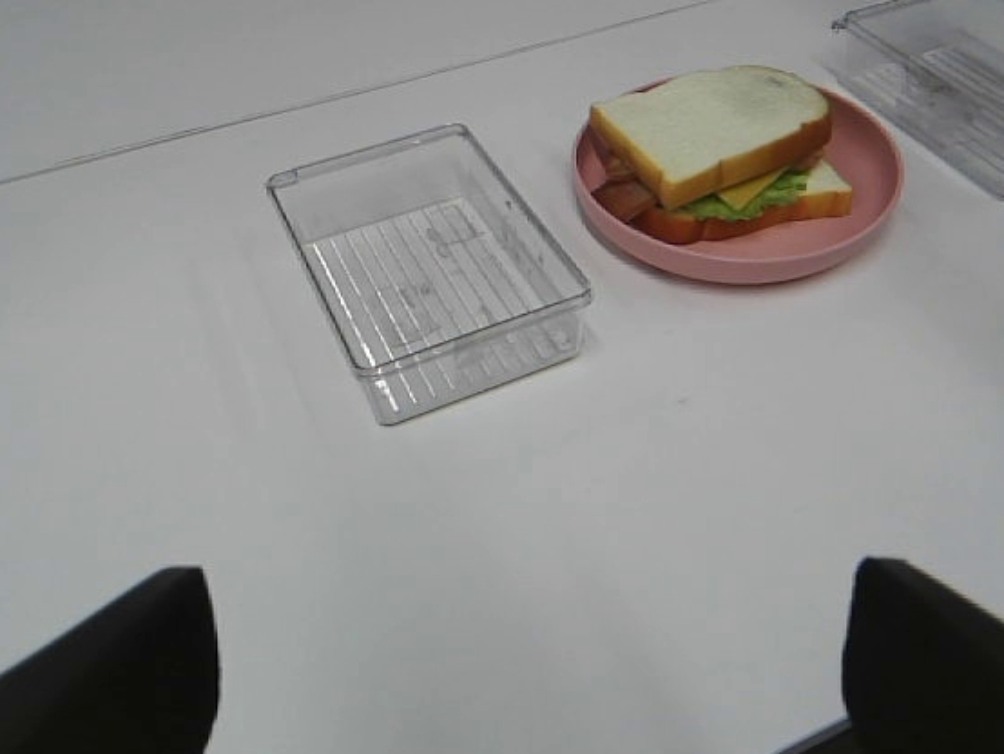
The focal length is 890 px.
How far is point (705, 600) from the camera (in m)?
0.401
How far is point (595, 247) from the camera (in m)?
0.573
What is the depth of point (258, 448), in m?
0.472
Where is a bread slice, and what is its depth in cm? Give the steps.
Pixel: (696, 135)
Opposite edges: (622, 160), (822, 94)
Apparent size = √((822 - 622)² + (160 - 94)²) = 211 px
Real size ≈ 13.7 cm
Depth = focal length × real size / apparent size = 890 × 13.7 / 211 = 57.8 cm
